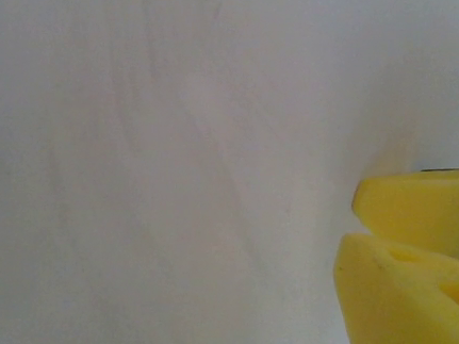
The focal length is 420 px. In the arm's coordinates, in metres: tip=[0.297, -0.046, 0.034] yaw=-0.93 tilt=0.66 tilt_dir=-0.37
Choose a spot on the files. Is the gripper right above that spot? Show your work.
Files: at (153, 83)
Where the gripper would land: (130, 216)
Offset right in the image ≈ 0.007 m
Offset up in the image ≈ 0.036 m
Image right, in the arm's axes = (cos(yaw), sin(yaw)) = (cos(-0.93), sin(-0.93)) = (0.598, -0.802)
Image up, in the arm's axes = (-sin(yaw), cos(yaw)) = (0.802, 0.598)
Move = offset right * image right + offset up * image up = 0.007 * (0.598, -0.802) + 0.036 * (0.802, 0.598) = (0.033, 0.016) m
New position = tip + move = (0.297, -0.046) + (0.033, 0.016) = (0.330, -0.030) m
Distance to move = sqrt(0.033^2 + 0.016^2) = 0.037 m
Lined up (within 0.02 m)? 0.037 >= 0.02, so no
